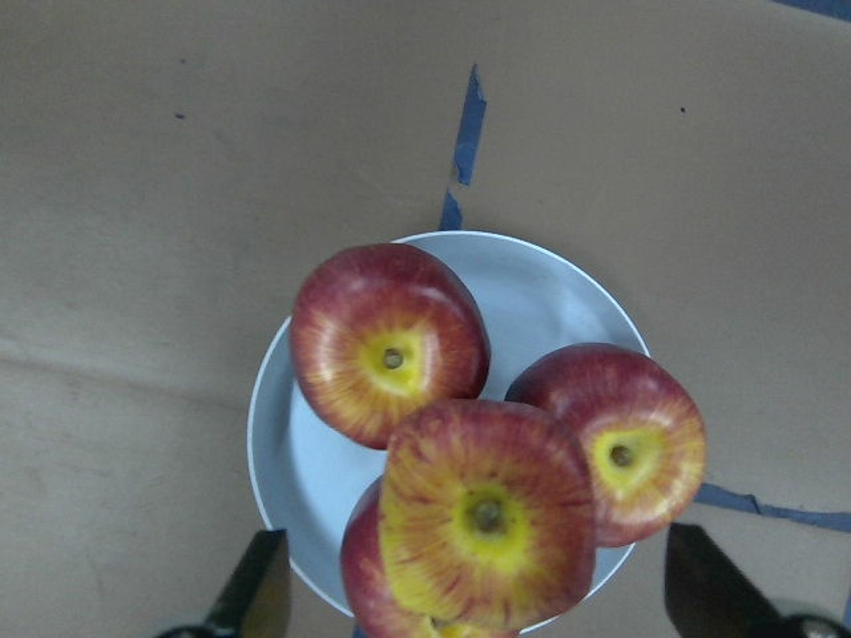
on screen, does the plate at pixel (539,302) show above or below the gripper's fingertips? above
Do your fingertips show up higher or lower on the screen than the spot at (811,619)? higher
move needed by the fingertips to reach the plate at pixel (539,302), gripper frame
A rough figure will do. 4 cm to the right, 5 cm up, 13 cm forward
